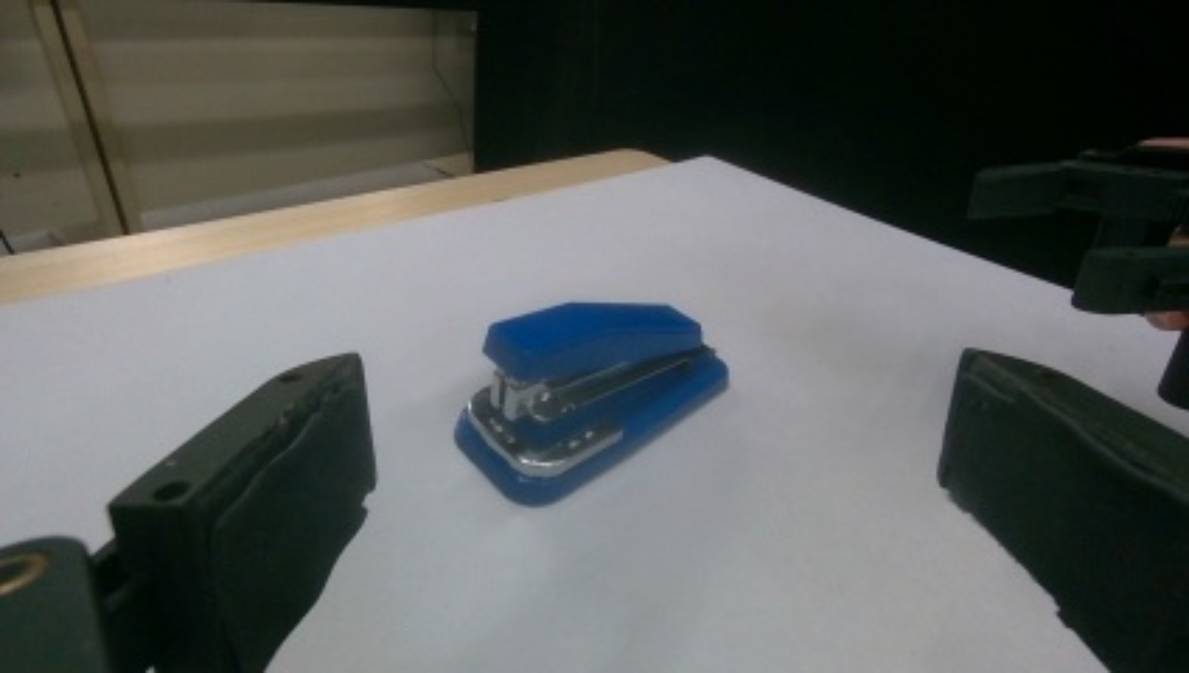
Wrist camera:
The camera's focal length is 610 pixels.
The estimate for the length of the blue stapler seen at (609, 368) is 114 millimetres.
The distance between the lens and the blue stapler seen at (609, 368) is 255 millimetres.
